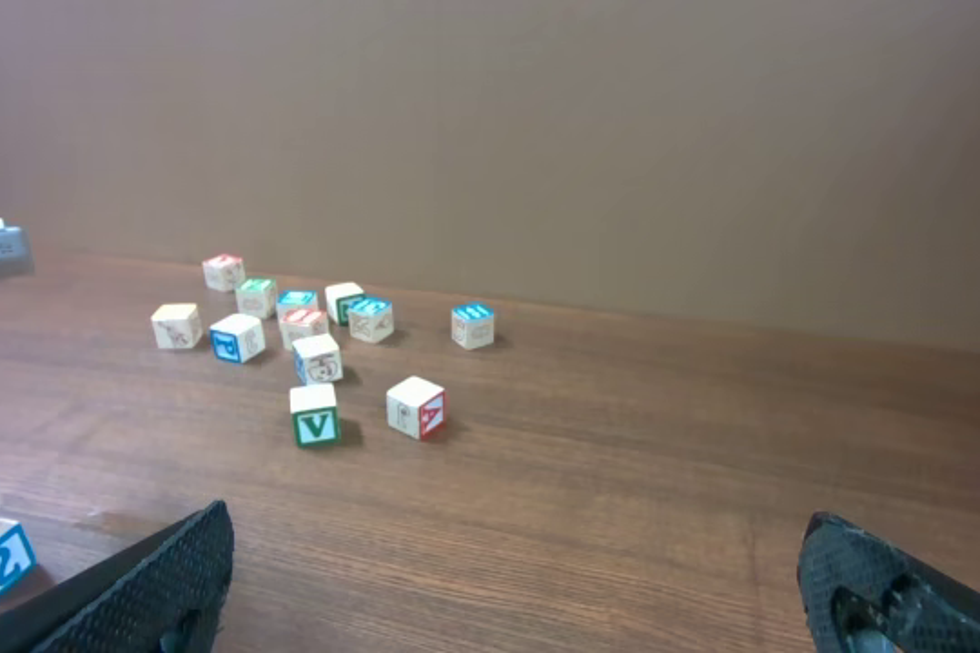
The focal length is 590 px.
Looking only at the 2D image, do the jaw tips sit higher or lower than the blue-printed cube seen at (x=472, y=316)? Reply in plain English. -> In the 2D image, the jaw tips appear lower than the blue-printed cube seen at (x=472, y=316).
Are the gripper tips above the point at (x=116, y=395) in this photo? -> No.
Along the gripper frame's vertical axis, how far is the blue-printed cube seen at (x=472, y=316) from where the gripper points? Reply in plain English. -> Move the gripper 5.5 in down.
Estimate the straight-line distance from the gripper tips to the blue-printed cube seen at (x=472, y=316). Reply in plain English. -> I estimate 17.1 in.
